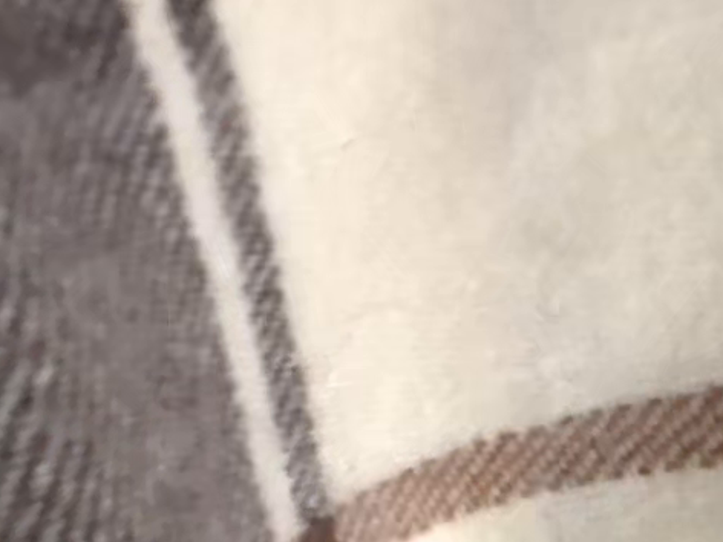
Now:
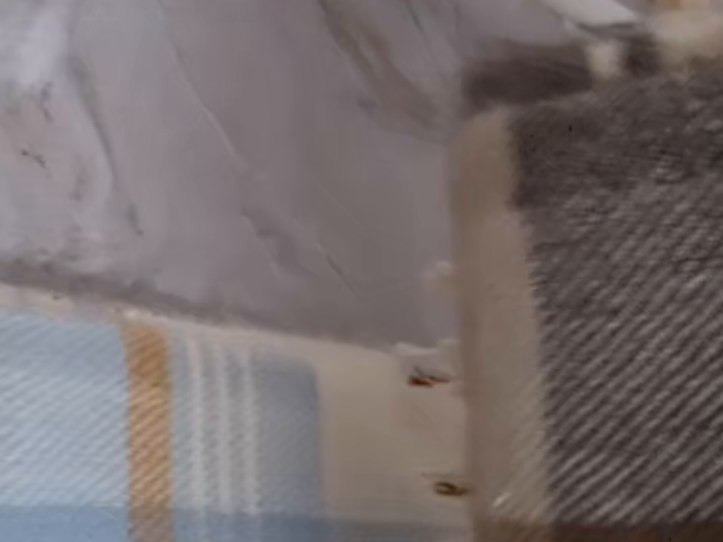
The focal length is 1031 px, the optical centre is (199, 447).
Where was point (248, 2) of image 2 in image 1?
out of view
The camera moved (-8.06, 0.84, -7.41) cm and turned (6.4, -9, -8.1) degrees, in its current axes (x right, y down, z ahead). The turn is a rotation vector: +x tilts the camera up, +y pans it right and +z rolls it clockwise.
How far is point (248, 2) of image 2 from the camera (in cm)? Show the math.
Same point in image 1: out of view, so can't triangulate
Depth ≈ 28.3 cm
